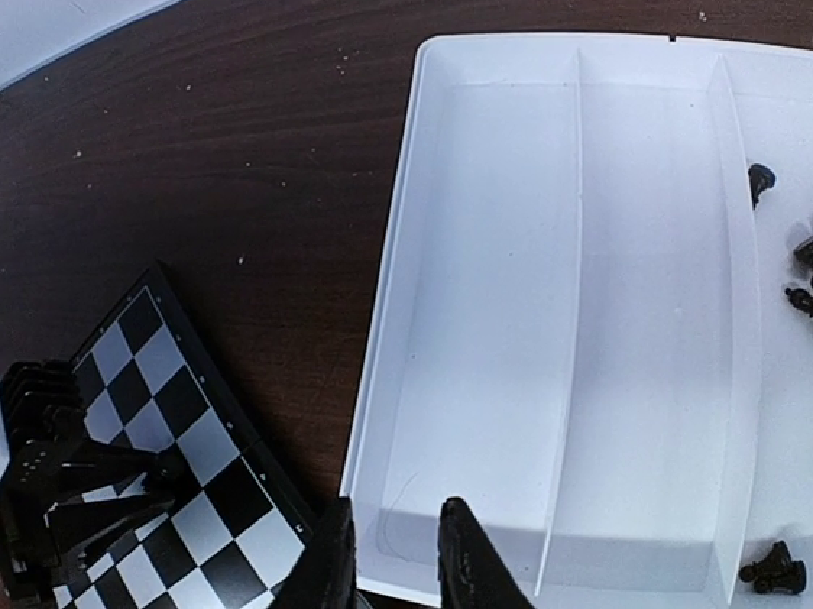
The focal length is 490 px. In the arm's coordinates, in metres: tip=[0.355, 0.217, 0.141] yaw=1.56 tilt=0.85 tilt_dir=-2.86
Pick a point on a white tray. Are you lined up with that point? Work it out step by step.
White tray: pixel (570, 398)
Spot straight below the gripper: (486, 480)
Gap right in the picture ≈ 0.040 m
Gap up in the picture ≈ 0.033 m
Picture right, in the arm's axes = (cos(yaw), sin(yaw)) = (cos(1.56), sin(1.56)) = (0.011, 1.000)
Picture up, in the arm's axes = (-sin(yaw), cos(yaw)) = (-1.000, 0.011)
Move = gap right × picture right + gap up × picture up = 0.040 × (0.011, 1.000) + 0.033 × (-1.000, 0.011) = (-0.033, 0.040) m
New position = tip + move = (0.355, 0.217) + (-0.033, 0.040) = (0.322, 0.257) m
Distance to move = √((-0.033)² + 0.040²) = 0.052 m
Lined up (within 0.02 m)? 0.052 ≥ 0.02, so no
